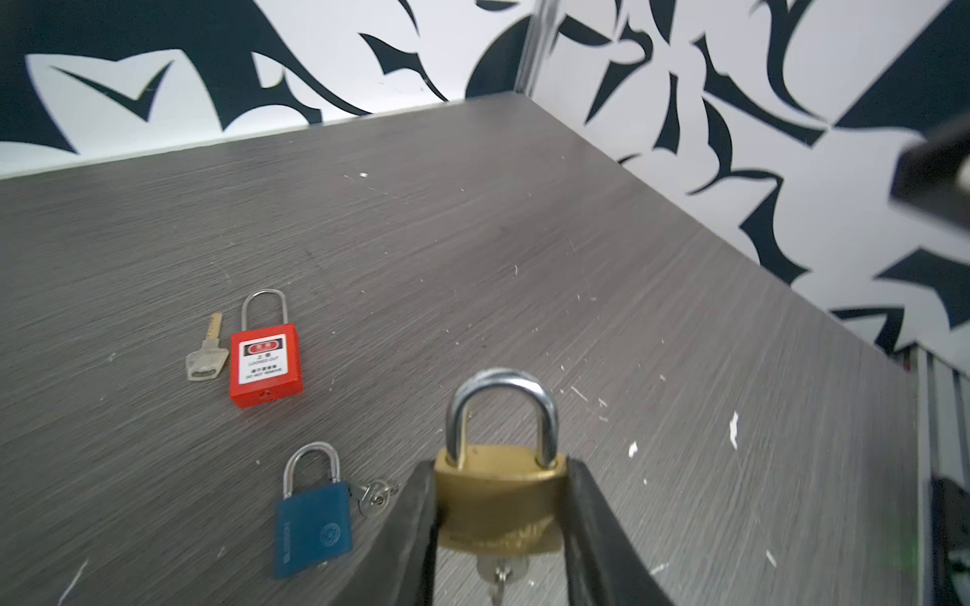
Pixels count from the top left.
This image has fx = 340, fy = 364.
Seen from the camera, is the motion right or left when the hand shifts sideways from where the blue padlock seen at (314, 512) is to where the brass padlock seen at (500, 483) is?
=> right
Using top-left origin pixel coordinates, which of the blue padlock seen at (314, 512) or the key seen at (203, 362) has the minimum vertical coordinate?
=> the key
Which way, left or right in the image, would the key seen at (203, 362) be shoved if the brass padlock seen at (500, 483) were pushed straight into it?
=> left
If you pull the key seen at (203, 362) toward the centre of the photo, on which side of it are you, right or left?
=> right
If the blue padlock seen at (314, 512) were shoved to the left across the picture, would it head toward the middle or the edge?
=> the edge
